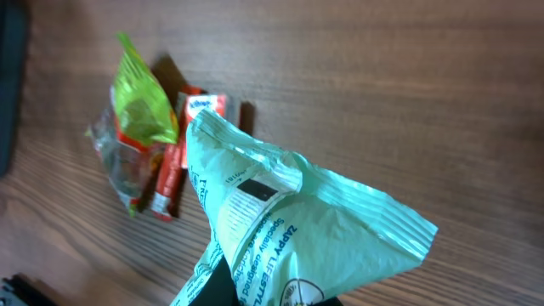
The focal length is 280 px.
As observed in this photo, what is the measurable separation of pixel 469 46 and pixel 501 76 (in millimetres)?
30

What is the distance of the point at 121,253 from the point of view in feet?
1.16

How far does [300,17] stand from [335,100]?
0.286 feet

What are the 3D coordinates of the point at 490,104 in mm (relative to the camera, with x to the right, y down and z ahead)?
(153, -33, 190)

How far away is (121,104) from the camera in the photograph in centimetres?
29.3

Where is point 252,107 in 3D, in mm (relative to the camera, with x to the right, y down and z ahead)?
(-16, -44, 273)

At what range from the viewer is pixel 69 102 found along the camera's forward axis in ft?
1.36

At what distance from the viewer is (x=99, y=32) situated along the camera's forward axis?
1.275 ft

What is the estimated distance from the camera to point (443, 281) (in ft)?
0.65

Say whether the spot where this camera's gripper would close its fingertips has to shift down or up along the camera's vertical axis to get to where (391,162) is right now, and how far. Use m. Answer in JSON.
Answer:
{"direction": "up", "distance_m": 0.027}

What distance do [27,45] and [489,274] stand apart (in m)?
0.70

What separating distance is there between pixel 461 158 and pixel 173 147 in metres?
0.27

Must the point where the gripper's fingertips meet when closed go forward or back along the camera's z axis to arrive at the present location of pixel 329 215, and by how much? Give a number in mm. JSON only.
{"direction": "back", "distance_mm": 19}

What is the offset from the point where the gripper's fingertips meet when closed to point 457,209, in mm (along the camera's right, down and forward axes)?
(135, 6, 101)

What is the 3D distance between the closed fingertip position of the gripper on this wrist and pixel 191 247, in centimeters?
23.3

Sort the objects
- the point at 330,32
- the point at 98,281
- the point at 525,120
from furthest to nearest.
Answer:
the point at 98,281
the point at 330,32
the point at 525,120

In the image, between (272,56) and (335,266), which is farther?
(272,56)

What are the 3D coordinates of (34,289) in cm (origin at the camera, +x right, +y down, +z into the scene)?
(-38.0, 22.2, 44.3)

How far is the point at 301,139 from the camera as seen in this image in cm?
25.0

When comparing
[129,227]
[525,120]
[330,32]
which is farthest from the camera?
[129,227]

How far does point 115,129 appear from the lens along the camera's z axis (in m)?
0.32

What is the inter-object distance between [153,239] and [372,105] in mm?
283

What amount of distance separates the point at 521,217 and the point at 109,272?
435mm

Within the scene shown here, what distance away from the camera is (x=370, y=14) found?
0.747 feet

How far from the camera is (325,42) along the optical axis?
244 mm

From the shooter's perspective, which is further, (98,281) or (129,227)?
(98,281)
